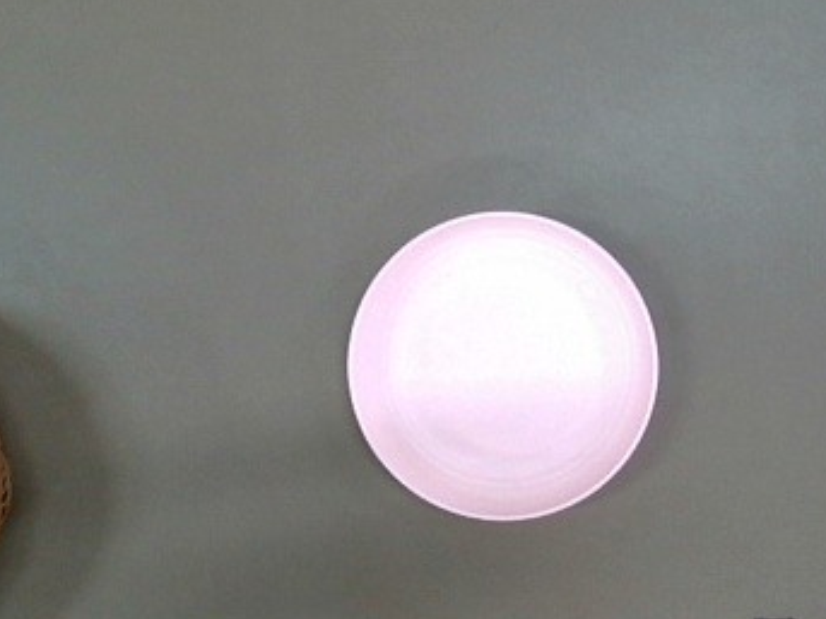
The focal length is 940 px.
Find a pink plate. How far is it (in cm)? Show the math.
Position in the image: (504, 345)
Opposite edges: (350, 366), (656, 366)
Size in the image = 656 - 350 = 306 px
Real size ~ 19.5 cm
Depth = focal length * real size / size in the image = 940 * 19.5 / 306 = 59.9 cm
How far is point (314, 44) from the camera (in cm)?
60.6
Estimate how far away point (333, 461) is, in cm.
62.1
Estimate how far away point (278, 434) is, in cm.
62.1
